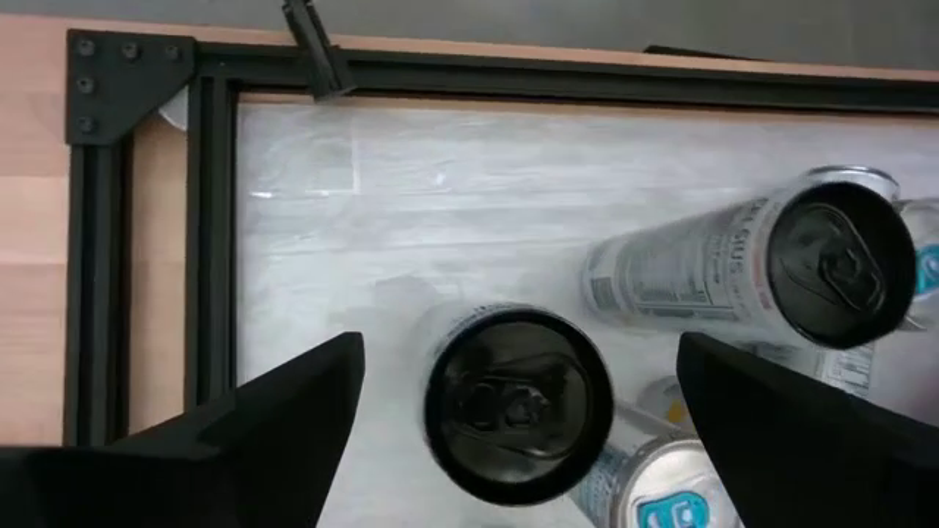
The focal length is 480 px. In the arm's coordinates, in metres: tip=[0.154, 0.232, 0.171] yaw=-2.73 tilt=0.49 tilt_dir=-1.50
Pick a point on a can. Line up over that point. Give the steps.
Can: at (517, 387)
Where the gripper would land: (495, 346)
Gap right in the picture: about 0.006 m
Gap up in the picture: about -0.011 m
Picture right, in the arm's axes = (cos(yaw), sin(yaw)) = (cos(-2.73), sin(-2.73)) = (-0.916, -0.400)
Picture up, in the arm's axes = (-sin(yaw), cos(yaw)) = (0.400, -0.916)
Move = gap right * picture right + gap up * picture up = 0.006 * (-0.916, -0.400) + (-0.011) * (0.400, -0.916) = (-0.010, 0.008) m
Target = tip + move = (0.154, 0.232) + (-0.010, 0.008) = (0.144, 0.240) m
Distance to move = sqrt((-0.010)^2 + 0.008^2) = 0.013 m
Lined up before the move (within 0.02 m)? 0.013 < 0.02, so yes
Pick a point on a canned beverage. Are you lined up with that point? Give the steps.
Canned beverage: at (650, 486)
Where the gripper would land: (495, 346)
Gap right in the picture: about 0.057 m
Gap up in the picture: about -0.048 m
Picture right, in the arm's axes = (cos(yaw), sin(yaw)) = (cos(-2.73), sin(-2.73)) = (-0.916, -0.400)
Picture up, in the arm's axes = (-sin(yaw), cos(yaw)) = (0.400, -0.916)
Move = gap right * picture right + gap up * picture up = 0.057 * (-0.916, -0.400) + (-0.048) * (0.400, -0.916) = (-0.071, 0.021) m
Target = tip + move = (0.154, 0.232) + (-0.071, 0.021) = (0.083, 0.253) m
Distance to move = sqrt((-0.071)^2 + 0.021^2) = 0.074 m
Lined up (within 0.02 m)? 0.074 >= 0.02, so no
